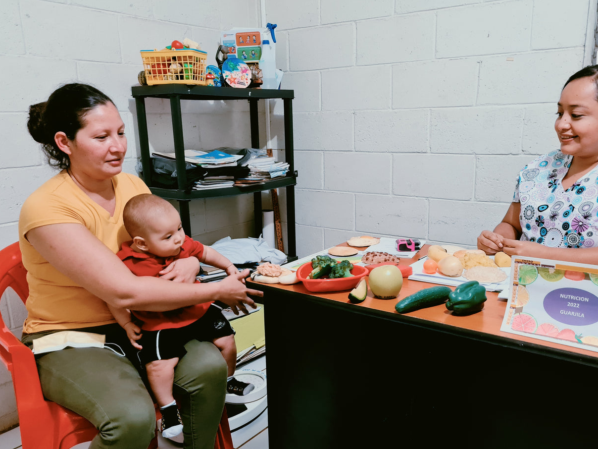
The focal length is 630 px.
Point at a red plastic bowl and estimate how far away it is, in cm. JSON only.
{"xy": [330, 282], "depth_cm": 157.8}
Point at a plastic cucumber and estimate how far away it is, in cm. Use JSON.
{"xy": [423, 299], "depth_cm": 147.2}
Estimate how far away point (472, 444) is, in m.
1.433
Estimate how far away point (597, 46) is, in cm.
231.2
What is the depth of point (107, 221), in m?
1.817
